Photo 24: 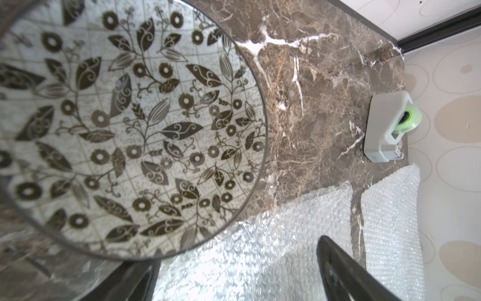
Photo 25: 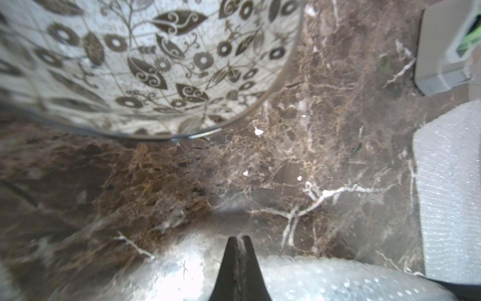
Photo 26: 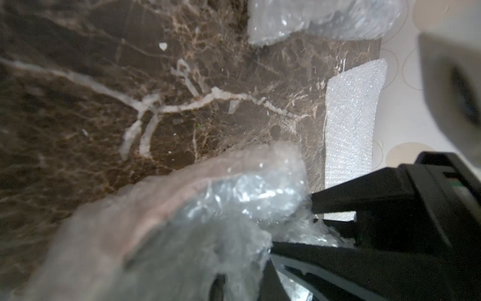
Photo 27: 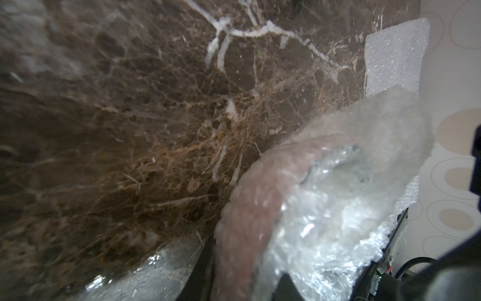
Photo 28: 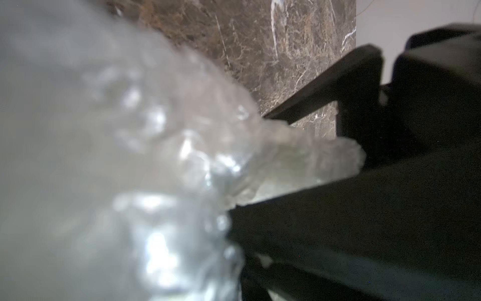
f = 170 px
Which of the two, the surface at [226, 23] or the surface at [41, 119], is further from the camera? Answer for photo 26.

the surface at [226, 23]

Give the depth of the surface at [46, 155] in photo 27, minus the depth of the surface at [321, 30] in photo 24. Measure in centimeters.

-17.4 centimetres

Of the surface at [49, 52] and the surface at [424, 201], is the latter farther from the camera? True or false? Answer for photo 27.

true

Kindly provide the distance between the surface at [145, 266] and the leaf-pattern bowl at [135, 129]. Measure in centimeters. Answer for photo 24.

7.7 centimetres

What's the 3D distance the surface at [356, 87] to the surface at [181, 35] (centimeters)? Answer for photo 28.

9.8 centimetres

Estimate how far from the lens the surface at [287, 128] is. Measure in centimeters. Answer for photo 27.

15.4 centimetres

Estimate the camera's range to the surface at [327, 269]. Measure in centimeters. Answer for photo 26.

7.5 centimetres

